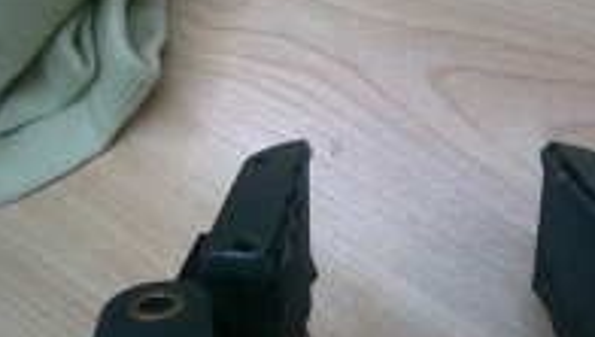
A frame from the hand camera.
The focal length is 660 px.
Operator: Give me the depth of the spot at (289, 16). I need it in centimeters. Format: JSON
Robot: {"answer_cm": 16.0}
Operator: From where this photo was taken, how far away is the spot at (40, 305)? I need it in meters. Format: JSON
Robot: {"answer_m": 0.148}
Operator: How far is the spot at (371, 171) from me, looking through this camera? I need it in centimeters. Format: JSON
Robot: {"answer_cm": 13.8}
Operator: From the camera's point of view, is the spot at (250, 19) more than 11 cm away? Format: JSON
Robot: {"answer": true}
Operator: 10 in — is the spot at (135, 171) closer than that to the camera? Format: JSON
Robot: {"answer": true}
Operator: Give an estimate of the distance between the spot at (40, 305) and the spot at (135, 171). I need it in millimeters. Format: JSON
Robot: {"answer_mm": 34}
